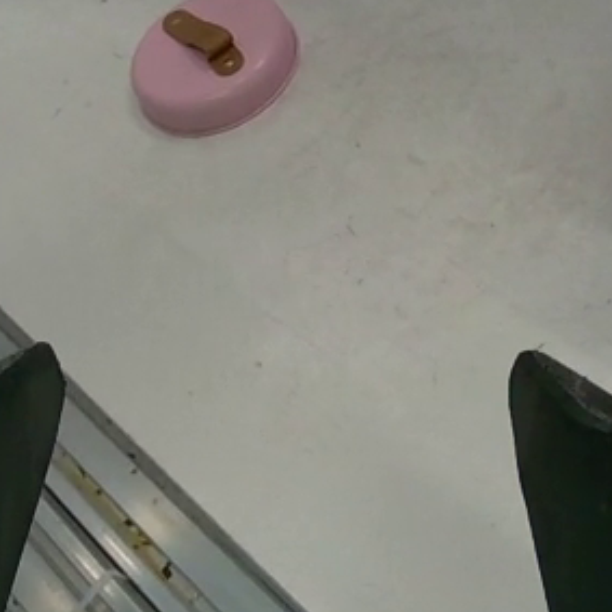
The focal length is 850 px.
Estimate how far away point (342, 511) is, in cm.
37.5
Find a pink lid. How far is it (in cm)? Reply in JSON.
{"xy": [219, 57], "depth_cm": 51.1}
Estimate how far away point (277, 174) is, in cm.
48.8
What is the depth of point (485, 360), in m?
0.392
